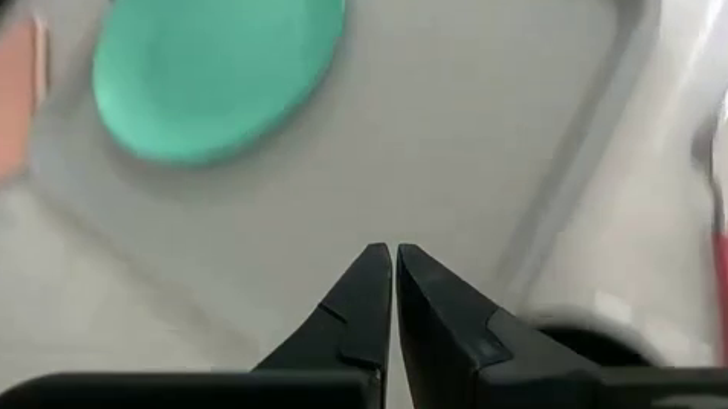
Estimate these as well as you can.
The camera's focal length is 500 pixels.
the fork at x=727, y=244 side relative to gripper (left/right): Right
the fork at x=727, y=244 approach depth from the jaw tips: 5 in
